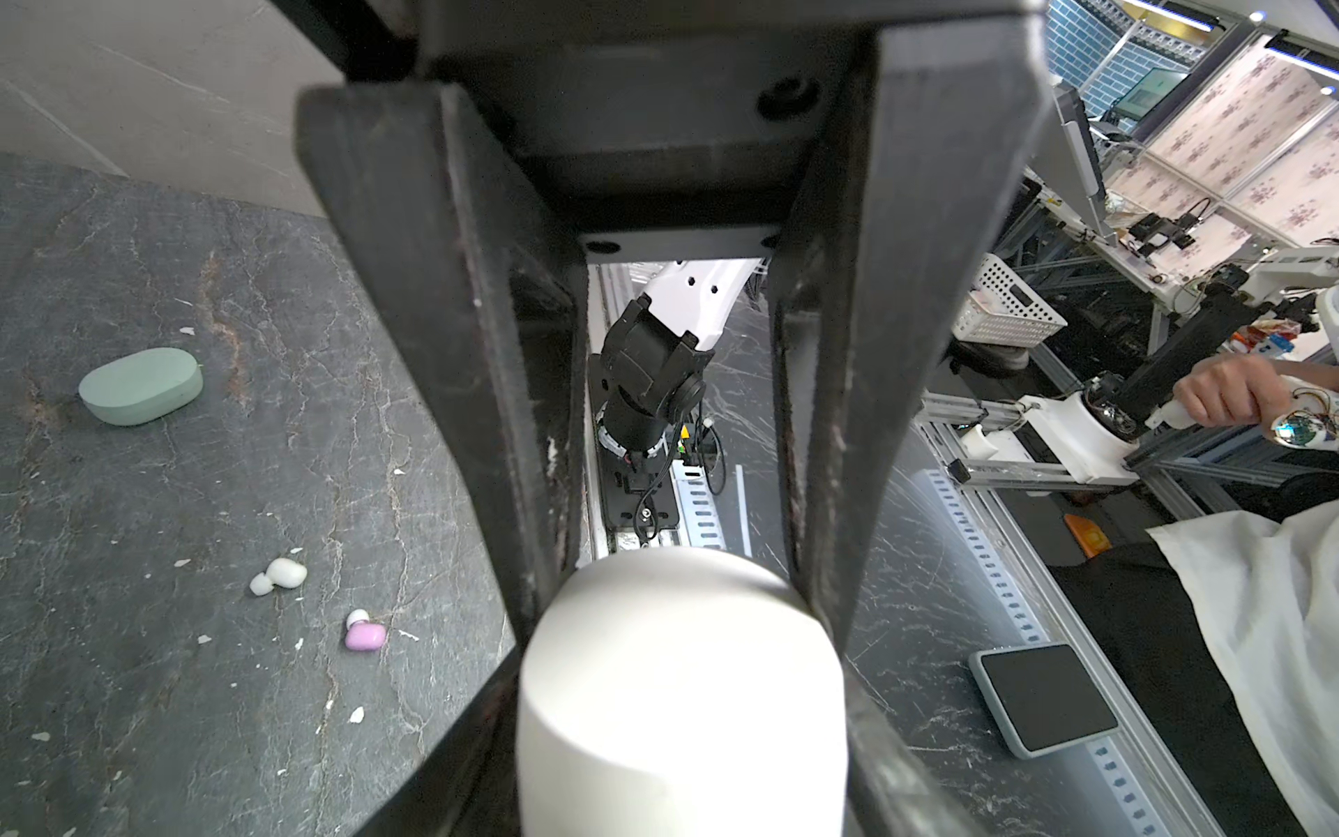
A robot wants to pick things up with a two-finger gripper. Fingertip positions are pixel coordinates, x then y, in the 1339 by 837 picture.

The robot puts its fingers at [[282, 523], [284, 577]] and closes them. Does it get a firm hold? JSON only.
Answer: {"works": false, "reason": "finger_hits_object"}

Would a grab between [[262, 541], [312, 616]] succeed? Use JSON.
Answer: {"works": true}

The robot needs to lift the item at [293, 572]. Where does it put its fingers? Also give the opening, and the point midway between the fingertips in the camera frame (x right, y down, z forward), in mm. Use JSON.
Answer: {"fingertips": [[278, 610], [283, 551]], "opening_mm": 37, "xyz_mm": [-250, 111, 301]}

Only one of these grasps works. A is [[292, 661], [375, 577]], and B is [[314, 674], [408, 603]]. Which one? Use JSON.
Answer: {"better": "B", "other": "misses"}

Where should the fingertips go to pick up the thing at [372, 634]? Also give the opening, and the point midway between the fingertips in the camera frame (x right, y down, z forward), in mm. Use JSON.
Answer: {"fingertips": [[307, 679], [413, 599]], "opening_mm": 64, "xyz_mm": [-195, 144, 300]}

